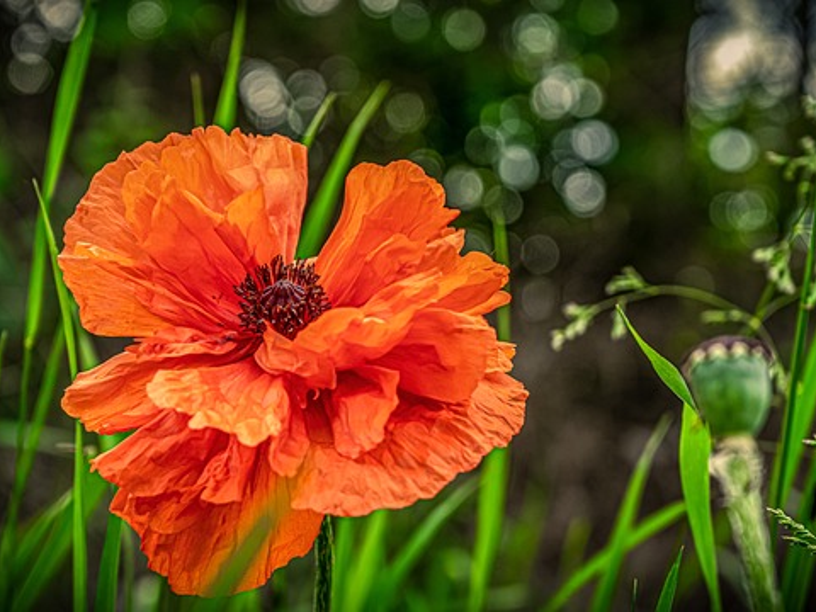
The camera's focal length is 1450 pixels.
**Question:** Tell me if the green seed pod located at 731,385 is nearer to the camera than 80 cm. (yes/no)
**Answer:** Yes

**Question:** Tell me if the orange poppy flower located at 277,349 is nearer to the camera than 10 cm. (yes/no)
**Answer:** No

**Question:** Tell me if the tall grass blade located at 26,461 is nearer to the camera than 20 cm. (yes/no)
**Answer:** No

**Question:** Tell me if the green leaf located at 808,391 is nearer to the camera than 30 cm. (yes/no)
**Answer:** No

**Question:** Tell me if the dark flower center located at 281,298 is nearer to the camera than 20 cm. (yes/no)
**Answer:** No

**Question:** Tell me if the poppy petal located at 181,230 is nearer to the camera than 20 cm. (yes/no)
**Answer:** No

